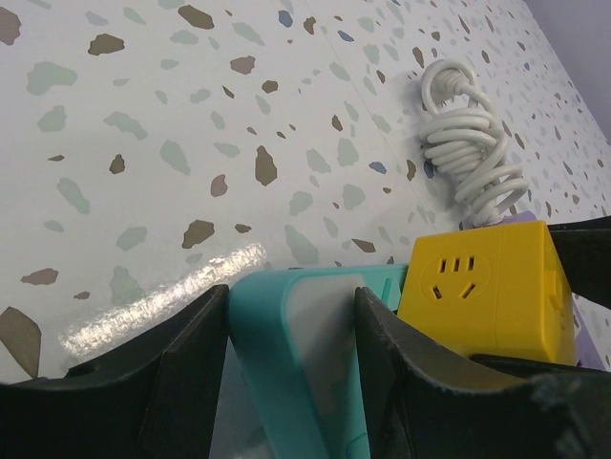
Which side of the frame should the arm head for if it wants to touch the yellow plug: right or left?
(a) left
(b) right
Answer: b
From the camera, which is not to the right of the other, the yellow plug or the teal power strip?
(a) the yellow plug
(b) the teal power strip
Answer: b
